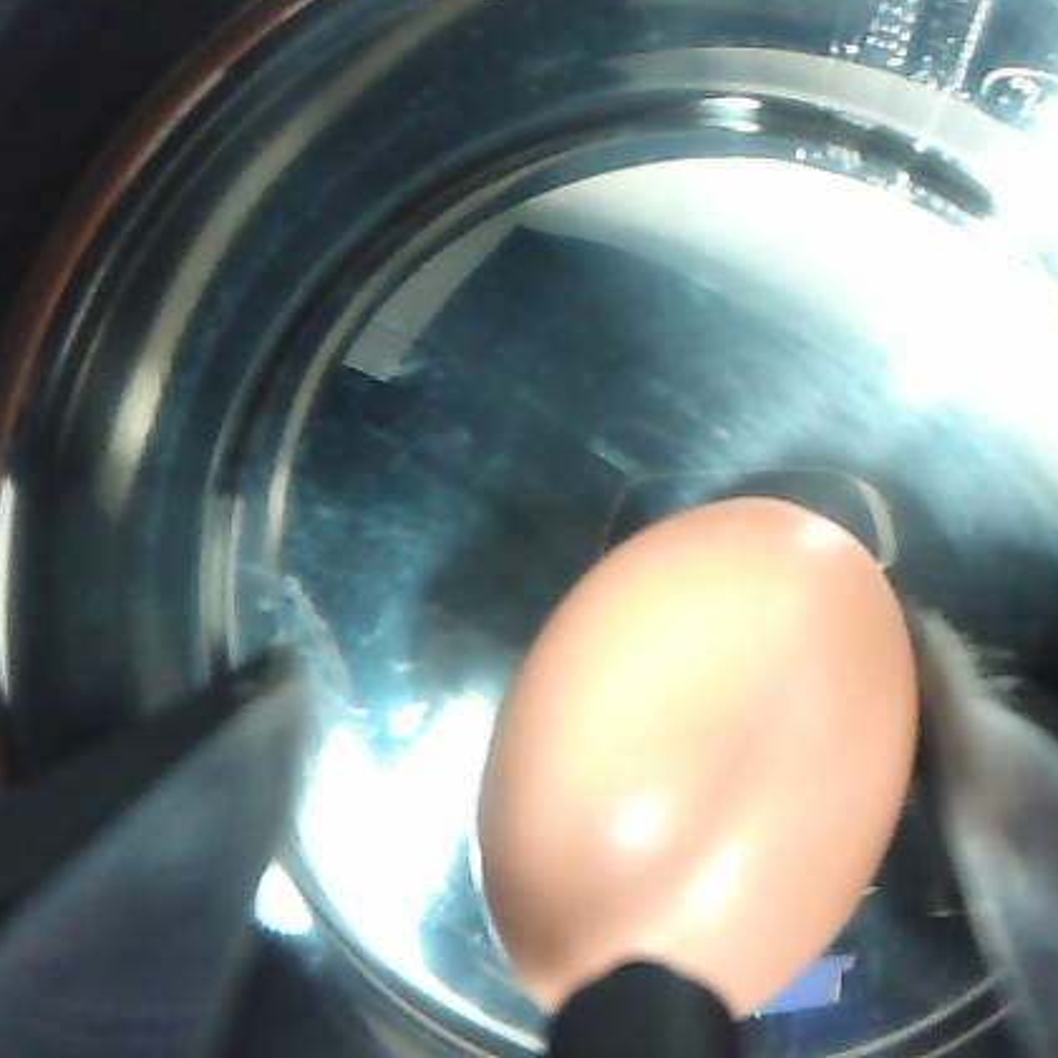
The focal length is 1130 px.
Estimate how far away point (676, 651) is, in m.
0.10
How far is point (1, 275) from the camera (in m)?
0.12
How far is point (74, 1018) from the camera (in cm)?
8.6
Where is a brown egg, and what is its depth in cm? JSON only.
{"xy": [709, 731], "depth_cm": 9.7}
